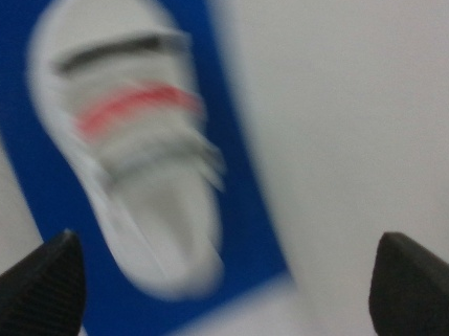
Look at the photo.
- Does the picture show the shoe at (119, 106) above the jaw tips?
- Yes.
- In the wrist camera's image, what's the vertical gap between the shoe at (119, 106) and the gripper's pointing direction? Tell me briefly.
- Moving 2.2 cm up aligns it.
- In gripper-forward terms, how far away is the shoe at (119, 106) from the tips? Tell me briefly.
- That'd be 8.4 cm.
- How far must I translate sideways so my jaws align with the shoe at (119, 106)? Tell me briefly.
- Something like 3.9 cm to the left.
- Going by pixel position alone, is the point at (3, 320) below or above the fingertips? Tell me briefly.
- In the photo, the point at (3, 320) is below the fingertips.
